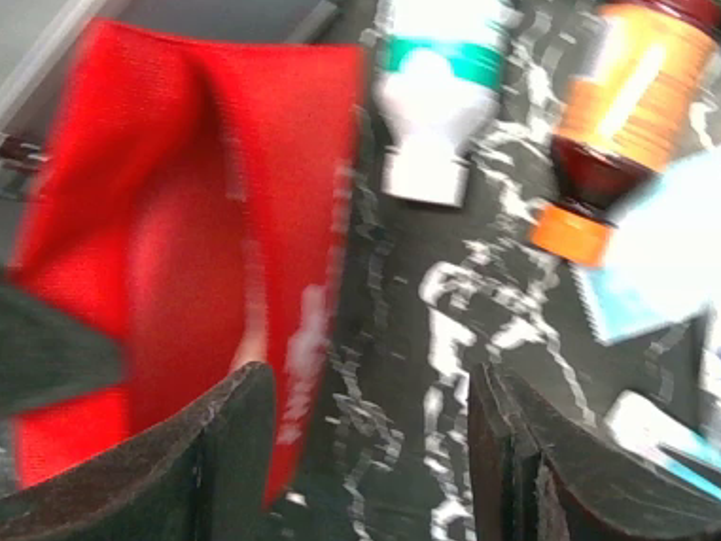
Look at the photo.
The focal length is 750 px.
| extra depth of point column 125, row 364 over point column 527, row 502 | 12.3 cm |
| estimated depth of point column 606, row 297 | 29.1 cm |
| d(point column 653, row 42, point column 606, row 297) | 9.9 cm |
